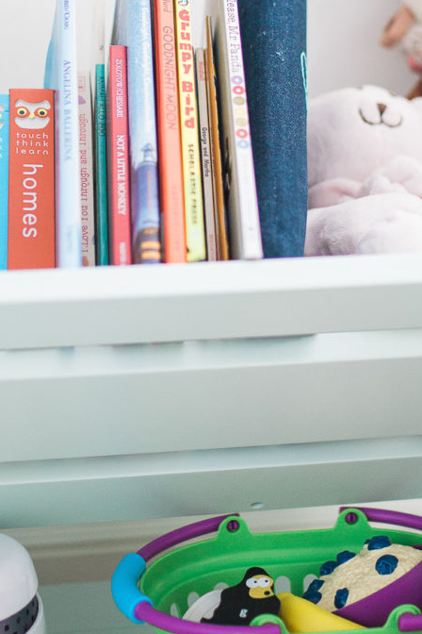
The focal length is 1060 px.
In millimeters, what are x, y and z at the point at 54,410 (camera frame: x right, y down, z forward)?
(-122, 71, 845)

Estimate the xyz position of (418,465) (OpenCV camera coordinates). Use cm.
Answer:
(18, 13, 96)

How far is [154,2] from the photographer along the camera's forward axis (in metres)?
0.85

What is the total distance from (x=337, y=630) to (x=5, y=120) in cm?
50

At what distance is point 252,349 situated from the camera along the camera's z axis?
84cm

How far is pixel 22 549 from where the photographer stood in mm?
943

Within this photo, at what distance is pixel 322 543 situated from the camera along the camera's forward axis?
1057 mm

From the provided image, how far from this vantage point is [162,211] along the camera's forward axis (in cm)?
81

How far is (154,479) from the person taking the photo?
921 mm

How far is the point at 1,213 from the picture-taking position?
88 centimetres

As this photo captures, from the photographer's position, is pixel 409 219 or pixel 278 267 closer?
pixel 278 267

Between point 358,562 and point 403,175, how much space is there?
37cm

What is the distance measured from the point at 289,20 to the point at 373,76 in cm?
43

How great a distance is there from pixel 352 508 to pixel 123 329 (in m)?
0.40

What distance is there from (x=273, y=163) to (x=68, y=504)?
1.12ft

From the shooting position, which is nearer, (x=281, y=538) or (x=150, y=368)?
(x=150, y=368)

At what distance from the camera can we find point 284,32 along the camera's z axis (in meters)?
0.87

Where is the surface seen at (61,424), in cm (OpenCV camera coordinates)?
(-12, 8, 86)

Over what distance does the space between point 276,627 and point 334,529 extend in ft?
0.70

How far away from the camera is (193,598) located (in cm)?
101

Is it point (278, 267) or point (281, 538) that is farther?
point (281, 538)
